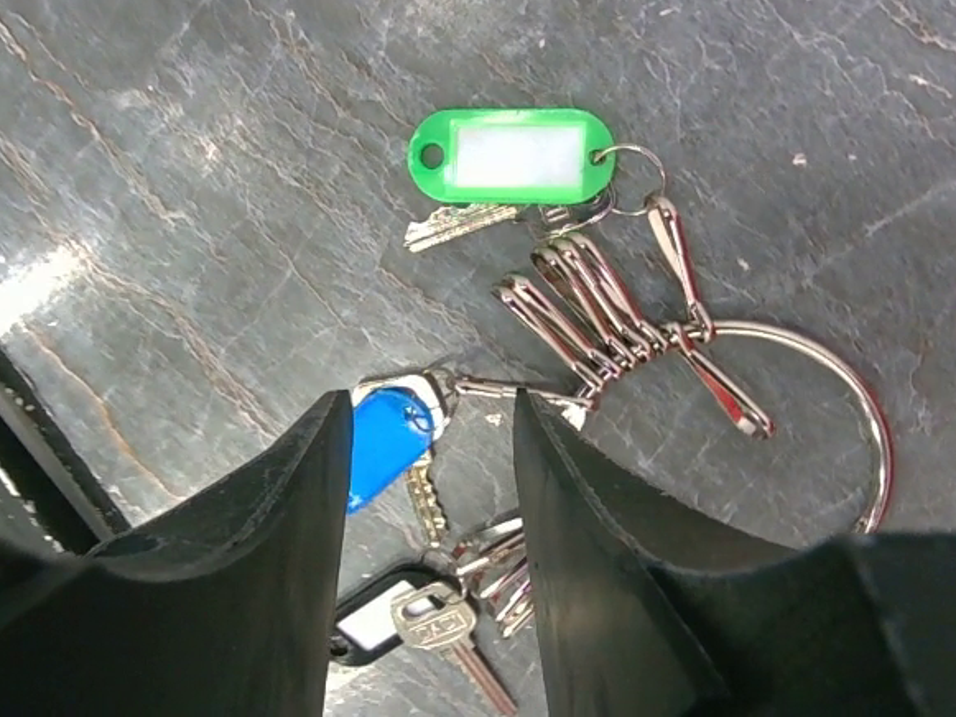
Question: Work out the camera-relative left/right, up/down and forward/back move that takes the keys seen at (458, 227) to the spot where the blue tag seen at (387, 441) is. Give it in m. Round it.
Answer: left: 0.02, then down: 0.06, then forward: 0.01

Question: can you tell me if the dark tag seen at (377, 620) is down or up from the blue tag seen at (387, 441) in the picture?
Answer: down

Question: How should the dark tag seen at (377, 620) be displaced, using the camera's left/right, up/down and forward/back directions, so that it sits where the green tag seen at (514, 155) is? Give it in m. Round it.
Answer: right: 0.04, then up: 0.13, then back: 0.05

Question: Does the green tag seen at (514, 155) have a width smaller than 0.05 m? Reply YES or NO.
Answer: YES.

